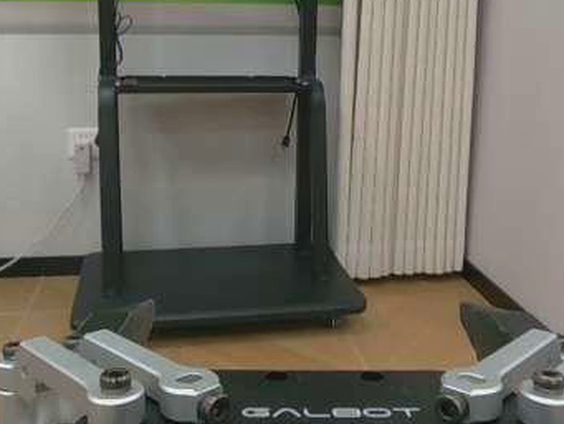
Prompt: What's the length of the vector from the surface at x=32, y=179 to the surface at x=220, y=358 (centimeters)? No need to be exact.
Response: Roughly 77 cm in a straight line.

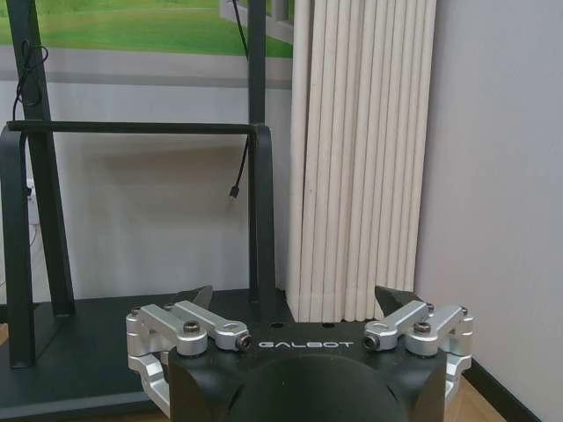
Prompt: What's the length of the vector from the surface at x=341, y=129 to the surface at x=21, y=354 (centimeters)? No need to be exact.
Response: Roughly 90 cm in a straight line.

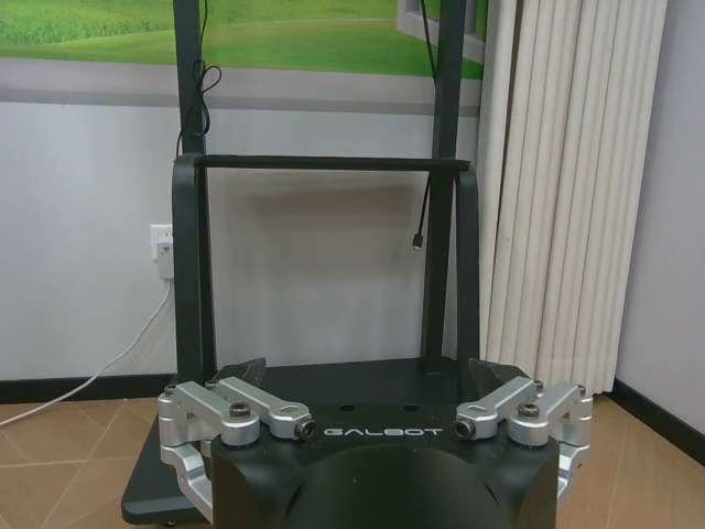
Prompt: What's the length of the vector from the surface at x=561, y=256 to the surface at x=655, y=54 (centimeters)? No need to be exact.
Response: Roughly 47 cm in a straight line.

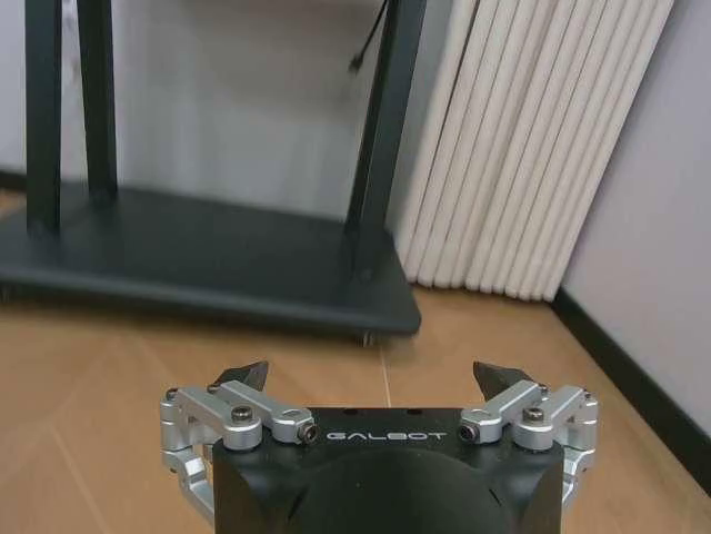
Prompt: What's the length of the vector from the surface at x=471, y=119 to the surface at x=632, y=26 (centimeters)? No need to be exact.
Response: Roughly 31 cm in a straight line.

